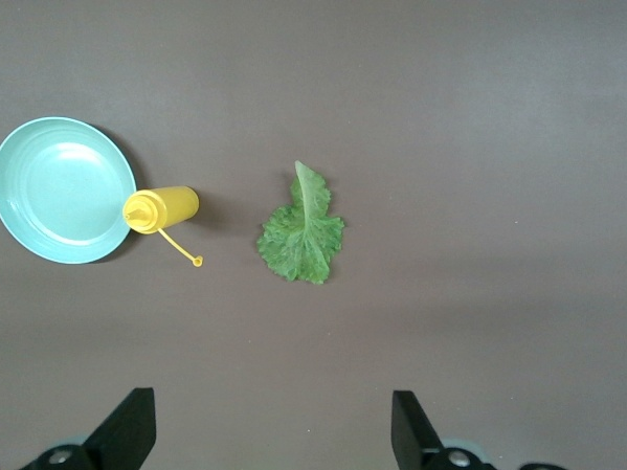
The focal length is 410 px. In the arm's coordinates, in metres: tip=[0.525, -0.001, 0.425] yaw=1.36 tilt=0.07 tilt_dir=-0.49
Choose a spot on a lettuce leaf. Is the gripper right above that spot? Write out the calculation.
Lettuce leaf: at (297, 245)
Where the gripper would land: (298, 241)
Gap right in the image ≈ -0.002 m
Gap up in the image ≈ -0.006 m
Image right, in the arm's axes = (cos(yaw), sin(yaw)) = (cos(1.36), sin(1.36)) = (0.209, 0.978)
Image up, in the arm's axes = (-sin(yaw), cos(yaw)) = (-0.978, 0.209)
Move = gap right × image right + gap up × image up = -0.002 × (0.209, 0.978) + (-0.006) × (-0.978, 0.209) = (0.005, -0.003) m
New position = tip + move = (0.525, -0.001) + (0.005, -0.003) = (0.530, -0.004) m
Distance to move = √(0.005² + (-0.003)²) = 0.006 m
Lined up (within 0.02 m)? 0.006 < 0.02, so yes
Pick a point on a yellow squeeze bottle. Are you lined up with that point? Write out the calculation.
Yellow squeeze bottle: at (153, 209)
Where the gripper would land: (298, 241)
Gap right in the image ≈ -0.151 m
Gap up in the image ≈ 0.057 m
Image right, in the arm's axes = (cos(yaw), sin(yaw)) = (cos(1.36), sin(1.36)) = (0.209, 0.978)
Image up, in the arm's axes = (-sin(yaw), cos(yaw)) = (-0.978, 0.209)
Move = gap right × image right + gap up × image up = -0.151 × (0.209, 0.978) + 0.057 × (-0.978, 0.209) = (-0.087, -0.136) m
New position = tip + move = (0.525, -0.001) + (-0.087, -0.136) = (0.438, -0.137) m
Distance to move = √((-0.087)² + (-0.136)²) = 0.161 m
Lined up (within 0.02 m)? 0.161 ≥ 0.02, so no
